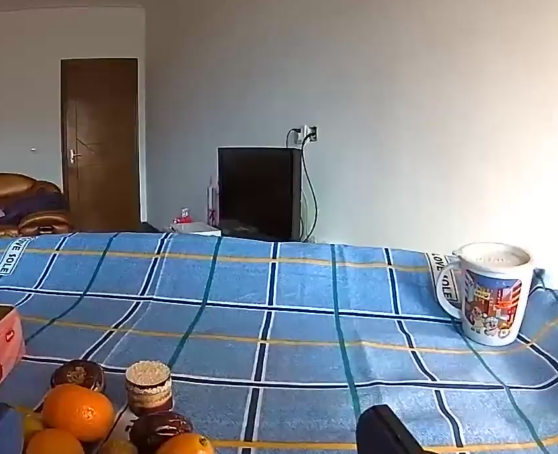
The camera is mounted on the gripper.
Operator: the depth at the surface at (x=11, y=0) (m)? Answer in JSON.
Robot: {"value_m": 3.08}
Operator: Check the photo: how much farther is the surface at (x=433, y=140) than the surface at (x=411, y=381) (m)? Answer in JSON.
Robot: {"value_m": 1.00}
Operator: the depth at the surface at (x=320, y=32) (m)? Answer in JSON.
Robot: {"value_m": 1.74}
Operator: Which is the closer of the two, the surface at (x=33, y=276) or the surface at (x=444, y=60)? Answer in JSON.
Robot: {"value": "surface at (x=33, y=276)"}
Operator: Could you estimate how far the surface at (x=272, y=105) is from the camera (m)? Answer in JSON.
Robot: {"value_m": 2.14}
